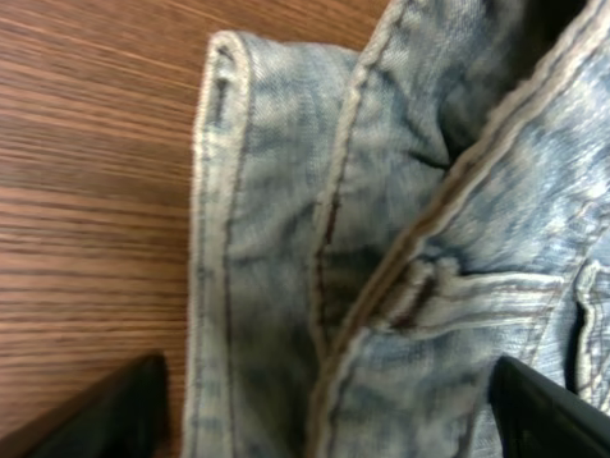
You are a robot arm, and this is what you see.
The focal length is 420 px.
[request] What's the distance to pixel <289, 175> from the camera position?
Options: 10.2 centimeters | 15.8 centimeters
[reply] 10.2 centimeters
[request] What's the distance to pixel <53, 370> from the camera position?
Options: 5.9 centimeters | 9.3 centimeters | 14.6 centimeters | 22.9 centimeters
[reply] 9.3 centimeters
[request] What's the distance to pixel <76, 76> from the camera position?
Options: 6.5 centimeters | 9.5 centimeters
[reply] 9.5 centimeters
